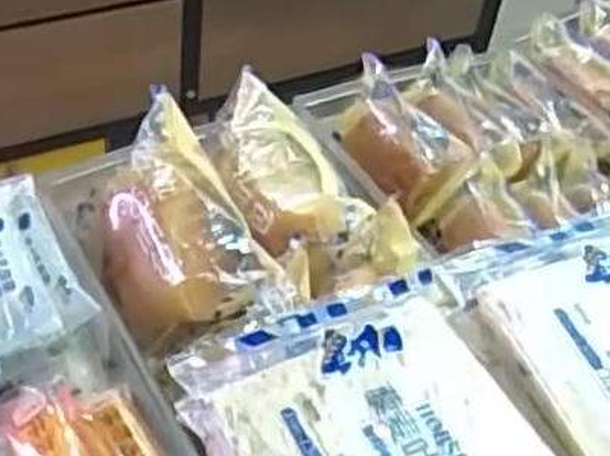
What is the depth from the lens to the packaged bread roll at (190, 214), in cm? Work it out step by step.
Edge pixels: (153, 95), (290, 302)
Actual size across the view ≈ 15.9 cm
Apparent size = √((290 - 153)² + (302 - 95)²) = 248 px
Focal length ≈ 960 px
Depth = focal length · actual size / apparent size = 960 · 15.9 / 248 = 61.5 cm
